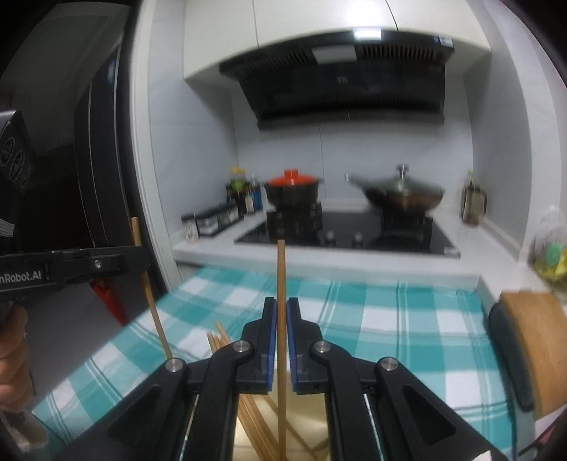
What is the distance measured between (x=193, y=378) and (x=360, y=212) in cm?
95.5

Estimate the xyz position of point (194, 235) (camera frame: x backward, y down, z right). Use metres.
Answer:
(-0.794, -0.036, -0.327)

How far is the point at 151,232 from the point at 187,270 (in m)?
0.205

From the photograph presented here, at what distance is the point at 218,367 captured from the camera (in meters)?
0.065

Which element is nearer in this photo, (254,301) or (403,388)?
(403,388)

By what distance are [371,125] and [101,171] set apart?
1.301 metres

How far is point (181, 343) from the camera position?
1.303ft

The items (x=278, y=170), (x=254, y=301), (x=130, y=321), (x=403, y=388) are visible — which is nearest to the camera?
(x=403, y=388)

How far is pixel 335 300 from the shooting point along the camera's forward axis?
0.487 m

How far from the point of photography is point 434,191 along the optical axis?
0.542 m

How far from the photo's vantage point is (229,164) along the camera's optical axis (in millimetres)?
1075

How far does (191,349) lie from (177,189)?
2.062 ft

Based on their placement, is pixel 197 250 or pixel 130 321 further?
pixel 130 321

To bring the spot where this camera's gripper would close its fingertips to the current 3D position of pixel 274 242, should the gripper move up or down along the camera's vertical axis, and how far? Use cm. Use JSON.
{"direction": "up", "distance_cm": 4.5}

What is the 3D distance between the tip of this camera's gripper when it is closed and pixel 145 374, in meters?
0.383

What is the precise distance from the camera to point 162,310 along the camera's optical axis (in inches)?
19.95

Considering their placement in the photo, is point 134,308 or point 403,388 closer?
point 403,388

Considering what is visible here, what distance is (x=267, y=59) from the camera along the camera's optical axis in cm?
56.8

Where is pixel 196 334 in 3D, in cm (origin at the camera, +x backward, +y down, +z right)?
(-42.2, 19.5, -18.1)

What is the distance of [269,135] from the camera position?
1025 millimetres

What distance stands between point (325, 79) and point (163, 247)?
909 millimetres

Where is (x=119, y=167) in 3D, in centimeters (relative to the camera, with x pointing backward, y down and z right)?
(-66.2, -31.2, -64.4)

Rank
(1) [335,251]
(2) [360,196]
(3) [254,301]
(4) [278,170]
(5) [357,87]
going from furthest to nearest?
1. (4) [278,170]
2. (2) [360,196]
3. (5) [357,87]
4. (1) [335,251]
5. (3) [254,301]

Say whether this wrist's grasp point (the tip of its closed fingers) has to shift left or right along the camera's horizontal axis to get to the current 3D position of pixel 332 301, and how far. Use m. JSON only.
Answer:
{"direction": "right", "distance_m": 0.120}

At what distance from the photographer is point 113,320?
1.418 m

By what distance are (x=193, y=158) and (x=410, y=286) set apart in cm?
91.9

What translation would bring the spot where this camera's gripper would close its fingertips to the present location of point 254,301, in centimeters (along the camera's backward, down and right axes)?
(-39.0, 10.1, -6.4)
